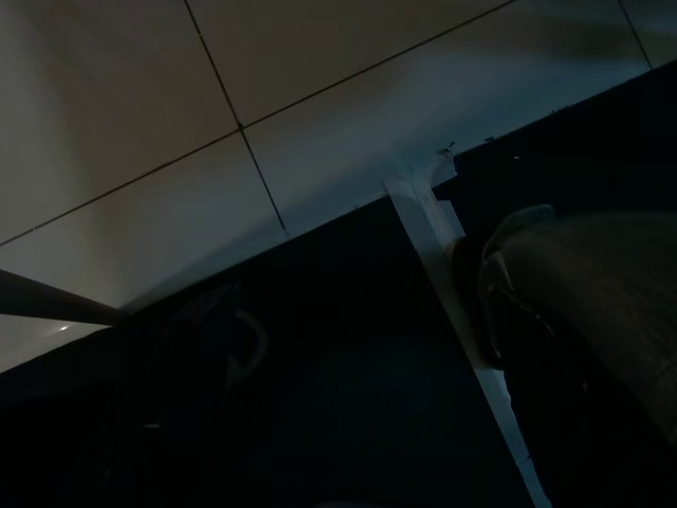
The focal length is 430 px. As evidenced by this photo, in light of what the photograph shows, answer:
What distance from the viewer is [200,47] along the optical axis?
64.8 cm

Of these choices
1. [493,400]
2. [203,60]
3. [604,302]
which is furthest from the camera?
[203,60]

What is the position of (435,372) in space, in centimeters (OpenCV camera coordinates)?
(12.0, 15.2, 55.3)

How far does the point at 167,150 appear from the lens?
25.07 inches

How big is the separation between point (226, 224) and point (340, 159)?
0.186 meters

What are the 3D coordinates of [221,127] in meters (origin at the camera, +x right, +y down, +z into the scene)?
(-0.175, -0.184, 0.630)

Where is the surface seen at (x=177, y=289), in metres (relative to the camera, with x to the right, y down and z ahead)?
(-0.234, 0.051, 0.614)

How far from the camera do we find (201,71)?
64.3cm

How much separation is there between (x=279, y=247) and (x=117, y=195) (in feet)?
0.857

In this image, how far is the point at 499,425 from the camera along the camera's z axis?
21.34 inches

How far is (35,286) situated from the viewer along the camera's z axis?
1.398 feet

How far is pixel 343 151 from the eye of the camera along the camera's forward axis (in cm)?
60.5

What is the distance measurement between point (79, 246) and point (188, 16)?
15.16 inches

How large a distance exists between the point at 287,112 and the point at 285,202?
5.15 inches

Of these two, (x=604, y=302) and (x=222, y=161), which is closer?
(x=604, y=302)

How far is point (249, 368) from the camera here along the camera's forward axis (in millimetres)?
579

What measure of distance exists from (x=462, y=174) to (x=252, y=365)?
38.0 centimetres

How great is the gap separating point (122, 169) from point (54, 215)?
0.124 metres

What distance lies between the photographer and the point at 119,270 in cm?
62.7

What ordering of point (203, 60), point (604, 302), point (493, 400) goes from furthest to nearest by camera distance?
point (203, 60), point (493, 400), point (604, 302)

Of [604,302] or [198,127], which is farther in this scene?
[198,127]

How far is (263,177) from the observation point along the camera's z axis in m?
0.616
